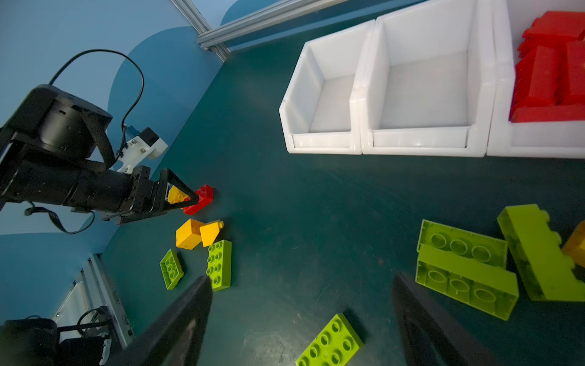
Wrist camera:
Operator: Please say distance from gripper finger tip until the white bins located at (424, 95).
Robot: Estimated at 31.1 cm.
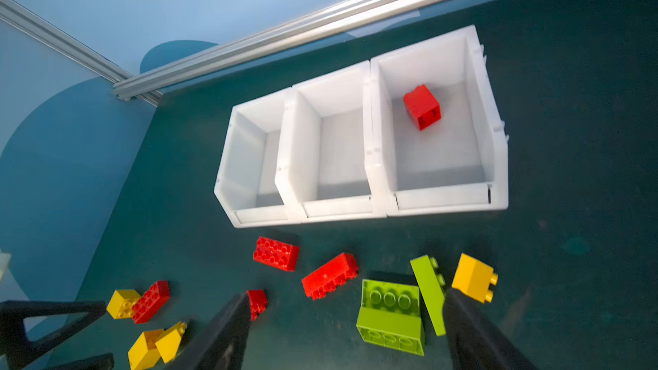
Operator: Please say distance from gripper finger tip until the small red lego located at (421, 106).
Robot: Estimated at 27.1 cm.
